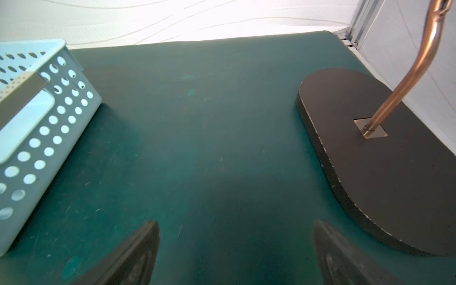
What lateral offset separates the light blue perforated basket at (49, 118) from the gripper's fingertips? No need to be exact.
Just about 0.20 metres to the left.
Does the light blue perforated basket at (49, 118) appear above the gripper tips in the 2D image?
Yes.
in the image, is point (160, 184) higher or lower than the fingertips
Point (160, 184) is higher in the image.
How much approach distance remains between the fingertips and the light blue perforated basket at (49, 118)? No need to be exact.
About 0.10 metres along the axis.
